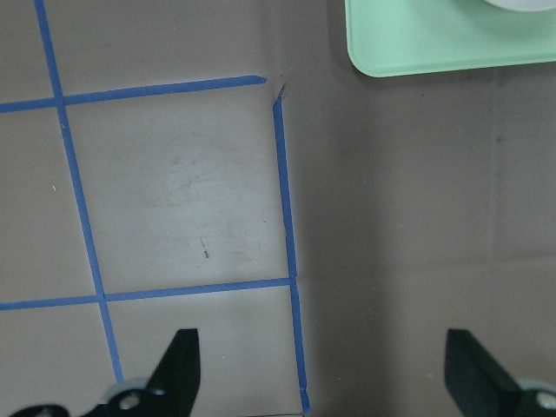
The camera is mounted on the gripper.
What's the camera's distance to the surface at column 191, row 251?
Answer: Depth: 477 millimetres.
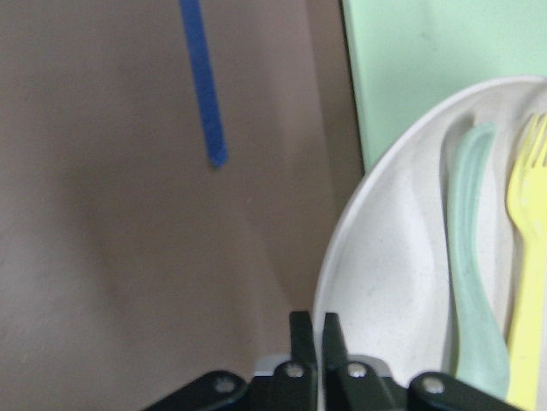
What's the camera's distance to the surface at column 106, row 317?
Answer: Depth: 186 millimetres.
